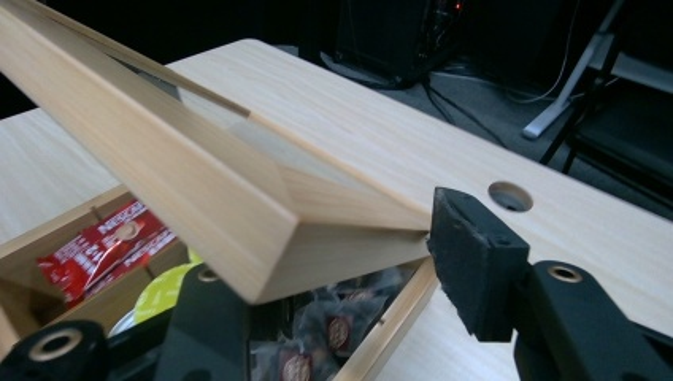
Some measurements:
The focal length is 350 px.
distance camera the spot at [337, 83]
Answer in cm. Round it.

56 centimeters.

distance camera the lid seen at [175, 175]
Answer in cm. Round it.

6 centimeters.

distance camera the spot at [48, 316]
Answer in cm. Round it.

26 centimeters.

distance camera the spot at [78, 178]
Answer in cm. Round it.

37 centimeters.

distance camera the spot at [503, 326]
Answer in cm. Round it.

7 centimeters.

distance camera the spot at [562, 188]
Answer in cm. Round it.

41 centimeters.

